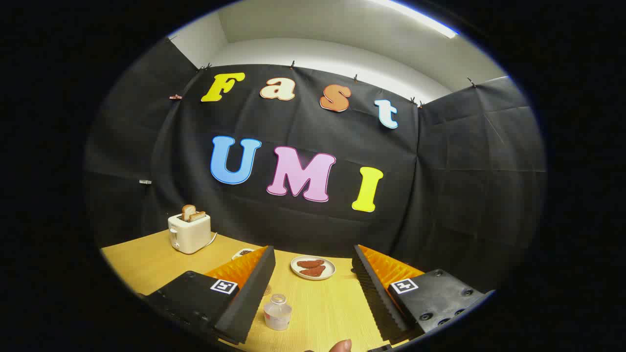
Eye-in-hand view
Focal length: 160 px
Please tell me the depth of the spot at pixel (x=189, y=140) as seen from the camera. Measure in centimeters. 79.0 centimeters
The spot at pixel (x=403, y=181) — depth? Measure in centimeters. 95.0 centimeters
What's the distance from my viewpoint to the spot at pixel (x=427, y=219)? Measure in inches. 32.4 inches
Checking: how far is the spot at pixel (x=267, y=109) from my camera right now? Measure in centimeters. 87.1 centimeters
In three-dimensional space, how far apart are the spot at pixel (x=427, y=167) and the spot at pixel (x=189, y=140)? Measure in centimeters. 163.0 centimeters
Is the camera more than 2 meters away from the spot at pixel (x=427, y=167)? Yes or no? No
